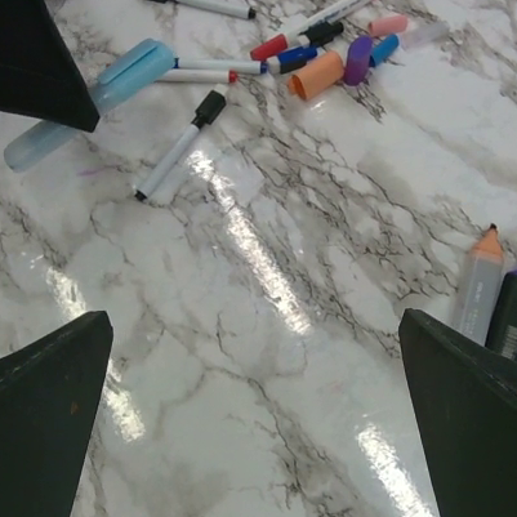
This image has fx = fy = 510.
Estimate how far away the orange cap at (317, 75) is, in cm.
38.9
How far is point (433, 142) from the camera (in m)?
0.385
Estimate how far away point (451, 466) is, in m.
0.108
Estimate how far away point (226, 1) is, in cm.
43.6
